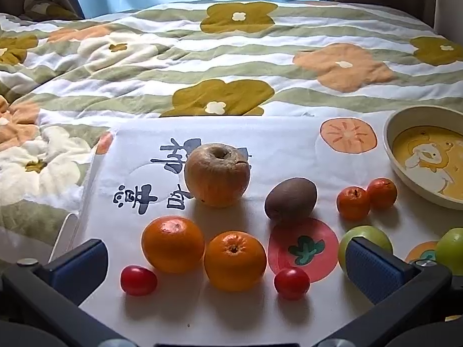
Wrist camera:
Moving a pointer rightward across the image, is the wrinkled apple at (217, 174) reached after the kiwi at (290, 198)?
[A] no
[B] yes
[A]

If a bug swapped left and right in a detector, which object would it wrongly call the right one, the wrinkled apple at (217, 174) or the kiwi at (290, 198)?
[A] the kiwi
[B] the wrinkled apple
[B]

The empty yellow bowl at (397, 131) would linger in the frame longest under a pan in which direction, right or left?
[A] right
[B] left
[A]

